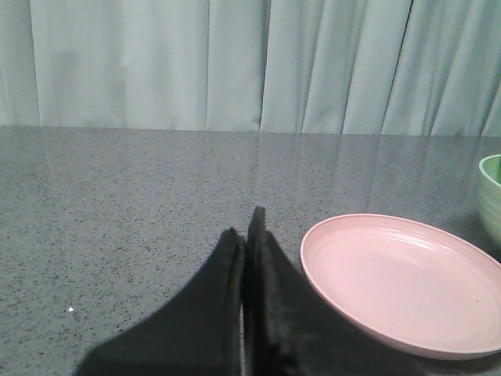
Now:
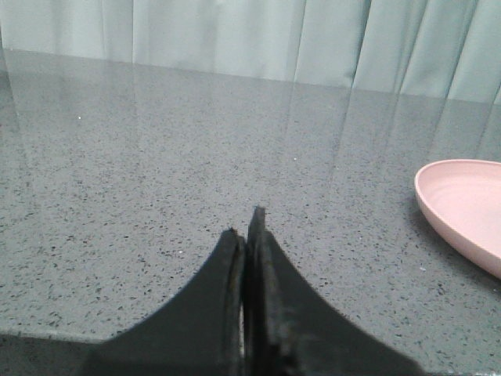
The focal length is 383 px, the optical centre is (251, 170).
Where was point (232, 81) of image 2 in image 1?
[145, 138]
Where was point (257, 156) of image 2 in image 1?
[169, 231]
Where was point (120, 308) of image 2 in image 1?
out of view
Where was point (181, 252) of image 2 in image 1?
hidden
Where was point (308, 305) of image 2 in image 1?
on the gripper
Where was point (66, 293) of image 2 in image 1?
out of view
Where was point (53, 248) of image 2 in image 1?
out of view
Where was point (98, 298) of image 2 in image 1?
out of view
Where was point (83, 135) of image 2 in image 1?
out of view
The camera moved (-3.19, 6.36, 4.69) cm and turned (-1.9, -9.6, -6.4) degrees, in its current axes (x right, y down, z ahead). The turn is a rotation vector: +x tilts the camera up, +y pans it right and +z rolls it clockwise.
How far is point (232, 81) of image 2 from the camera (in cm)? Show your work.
Match in image 1: (145, 138)
Lens distortion: small
Corrected for the turn = (145, 138) rotated by (1.9, 9.6, 6.4) degrees = (216, 119)
Shift in y = 119 - 81 = 38 px
Pixels from centre = 119 - 170 = -51 px
Depth = (focal length * move down - pixels from centre * move ahead) / shift = (383 * 6.36 - (-51) * 4.69) / 38 = (2435.88 - (-239.19)) / 38 = 2675.07 / 38 = 70.4 cm
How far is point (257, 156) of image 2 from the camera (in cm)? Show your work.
Match in image 1: (169, 231)
Lens distortion: small
Corrected for the turn = (169, 231) rotated by (1.9, 9.6, 6.4) degrees = (229, 211)
Shift in y = 211 - 156 = 55 px
Pixels from centre = 211 - 170 = 41 px
Depth = (focal length * move down - pixels from centre * move ahead) / shift = (383 * 6.36 - 41 * 4.69) / 55 = (2435.88 - 192.29) / 55 = 2243.59 / 55 = 40.8 cm
